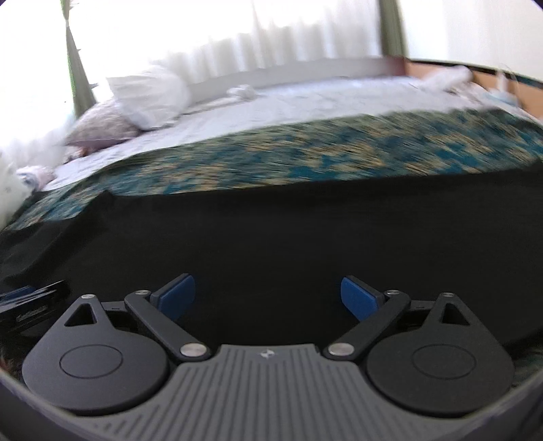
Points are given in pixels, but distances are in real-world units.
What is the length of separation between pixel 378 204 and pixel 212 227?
0.531 feet

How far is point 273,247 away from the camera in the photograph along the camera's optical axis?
8.09 inches

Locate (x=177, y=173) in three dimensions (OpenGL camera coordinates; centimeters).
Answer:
(-15.4, 7.3, -40.8)

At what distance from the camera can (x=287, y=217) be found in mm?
236

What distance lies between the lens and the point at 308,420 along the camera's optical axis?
0.035 meters

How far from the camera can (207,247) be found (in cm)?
22.0

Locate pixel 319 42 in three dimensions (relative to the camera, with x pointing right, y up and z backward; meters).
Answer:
(0.323, 1.100, -1.303)

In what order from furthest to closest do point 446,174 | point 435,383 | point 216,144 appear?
point 216,144
point 446,174
point 435,383

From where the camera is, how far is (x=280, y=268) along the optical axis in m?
0.183

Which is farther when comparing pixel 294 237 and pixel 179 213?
pixel 179 213

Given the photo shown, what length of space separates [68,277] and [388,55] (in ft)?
6.116

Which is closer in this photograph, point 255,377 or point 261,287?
point 255,377

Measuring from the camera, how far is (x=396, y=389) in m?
0.039

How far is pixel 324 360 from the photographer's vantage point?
52mm

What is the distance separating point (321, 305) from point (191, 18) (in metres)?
1.757

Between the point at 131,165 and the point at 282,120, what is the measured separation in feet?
1.242

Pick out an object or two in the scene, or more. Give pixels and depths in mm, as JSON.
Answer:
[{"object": "pants", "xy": [305, 237], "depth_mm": 208}]

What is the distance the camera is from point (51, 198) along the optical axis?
0.518 metres
